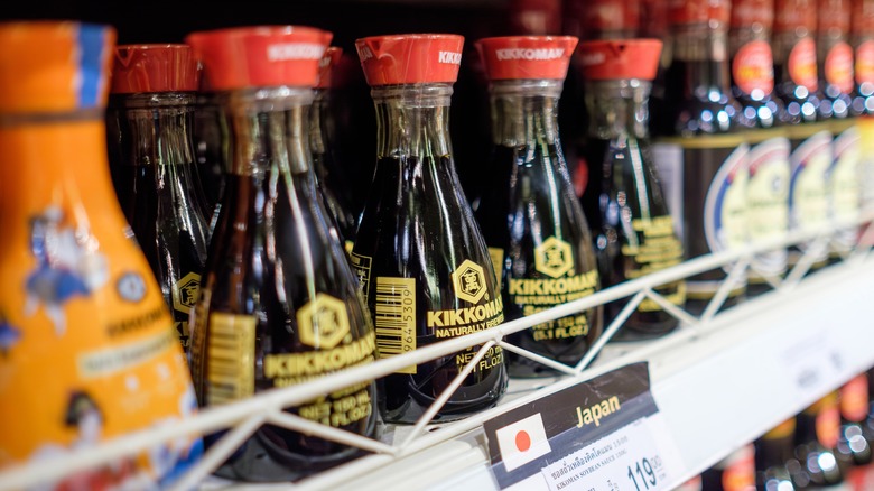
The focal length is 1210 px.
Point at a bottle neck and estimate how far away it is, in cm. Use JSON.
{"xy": [269, 130], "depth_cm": 37.0}
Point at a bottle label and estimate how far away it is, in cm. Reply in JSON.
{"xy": [706, 197], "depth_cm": 55.7}
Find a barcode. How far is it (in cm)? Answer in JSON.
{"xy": [396, 317], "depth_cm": 41.9}
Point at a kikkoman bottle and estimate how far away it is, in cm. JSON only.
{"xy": [277, 258], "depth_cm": 37.3}
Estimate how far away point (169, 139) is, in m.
0.417
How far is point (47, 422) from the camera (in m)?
0.320
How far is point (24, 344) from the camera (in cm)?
32.0
